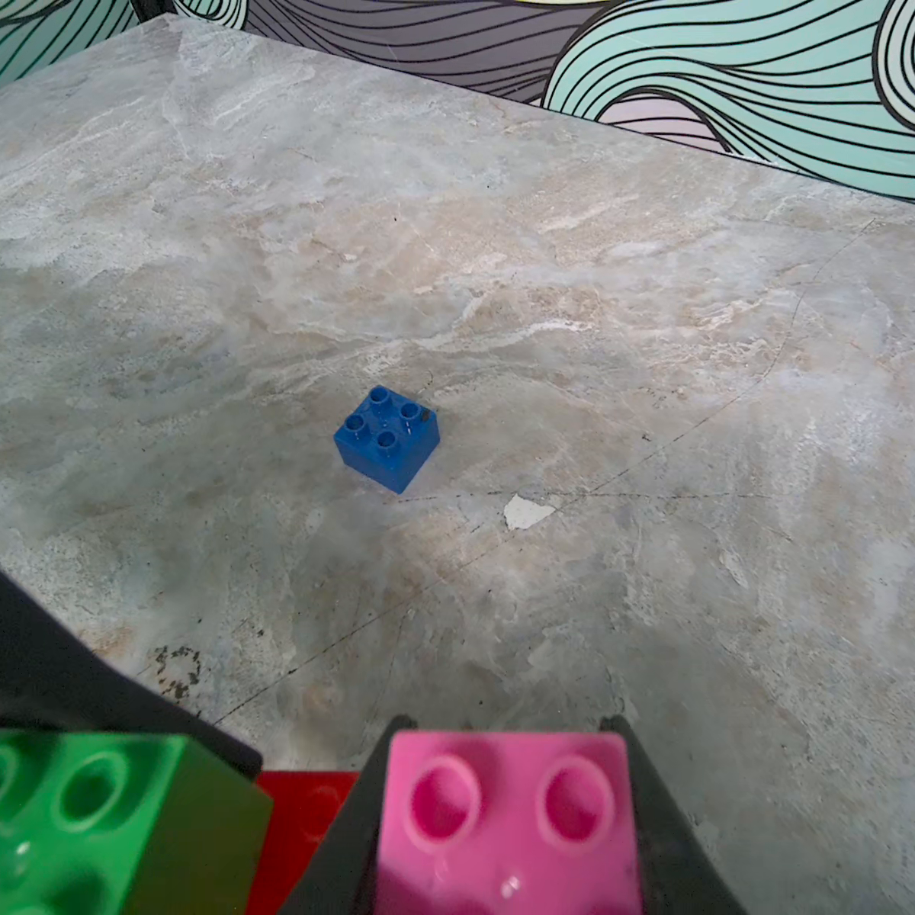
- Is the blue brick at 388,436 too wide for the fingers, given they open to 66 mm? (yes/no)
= No
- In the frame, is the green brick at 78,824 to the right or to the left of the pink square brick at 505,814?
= left
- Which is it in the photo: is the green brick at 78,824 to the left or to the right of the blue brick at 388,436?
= left
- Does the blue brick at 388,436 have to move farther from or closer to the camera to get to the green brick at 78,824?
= closer
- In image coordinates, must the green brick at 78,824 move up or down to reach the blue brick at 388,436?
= up
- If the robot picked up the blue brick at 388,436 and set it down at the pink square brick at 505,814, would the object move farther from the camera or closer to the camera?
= closer
